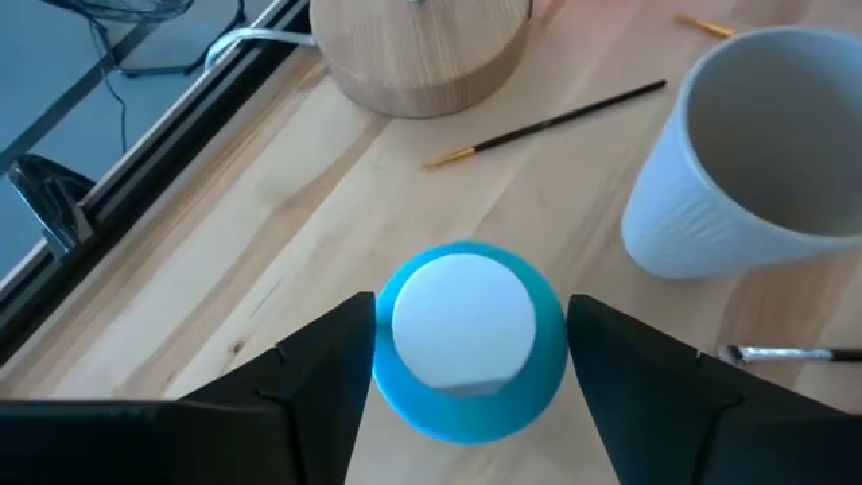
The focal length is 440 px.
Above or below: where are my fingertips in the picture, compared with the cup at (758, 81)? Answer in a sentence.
In the picture, the fingertips are below the cup at (758, 81).
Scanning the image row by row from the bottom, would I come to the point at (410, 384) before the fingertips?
Yes.
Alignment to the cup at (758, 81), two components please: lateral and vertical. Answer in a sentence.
Translate 11.7 cm to the right and 5.8 cm up.
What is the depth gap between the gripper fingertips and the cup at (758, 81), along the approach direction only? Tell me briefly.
8.5 cm forward.
